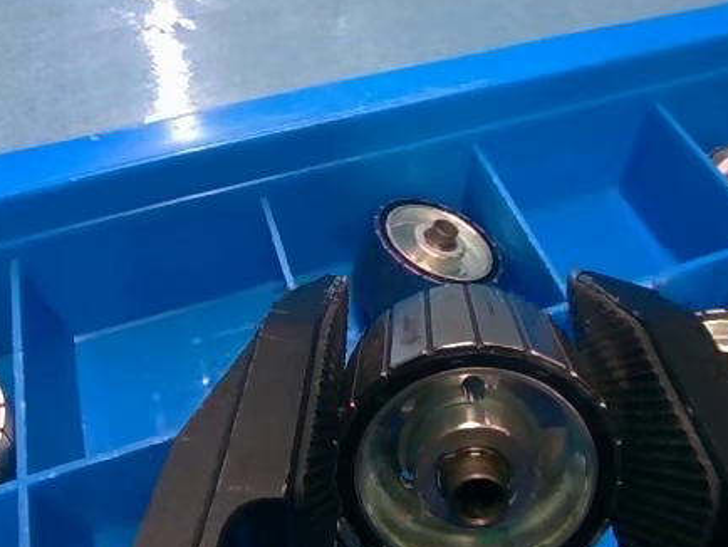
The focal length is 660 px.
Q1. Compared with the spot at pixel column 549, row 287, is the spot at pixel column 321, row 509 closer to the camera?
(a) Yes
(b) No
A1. (a)

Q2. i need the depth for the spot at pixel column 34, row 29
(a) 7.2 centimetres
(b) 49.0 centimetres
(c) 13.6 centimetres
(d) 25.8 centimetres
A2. (d)

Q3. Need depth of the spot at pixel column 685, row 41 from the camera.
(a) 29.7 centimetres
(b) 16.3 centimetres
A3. (b)

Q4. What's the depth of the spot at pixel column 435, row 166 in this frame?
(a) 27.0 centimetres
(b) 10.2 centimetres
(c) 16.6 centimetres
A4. (c)

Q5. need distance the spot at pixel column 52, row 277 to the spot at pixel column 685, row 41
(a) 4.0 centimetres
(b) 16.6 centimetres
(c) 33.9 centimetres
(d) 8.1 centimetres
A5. (b)

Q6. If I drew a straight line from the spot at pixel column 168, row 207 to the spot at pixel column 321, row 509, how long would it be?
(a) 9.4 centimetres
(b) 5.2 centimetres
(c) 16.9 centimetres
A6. (a)

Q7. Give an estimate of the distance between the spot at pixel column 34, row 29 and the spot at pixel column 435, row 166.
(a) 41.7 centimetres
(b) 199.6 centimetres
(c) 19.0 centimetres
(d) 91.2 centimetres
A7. (c)

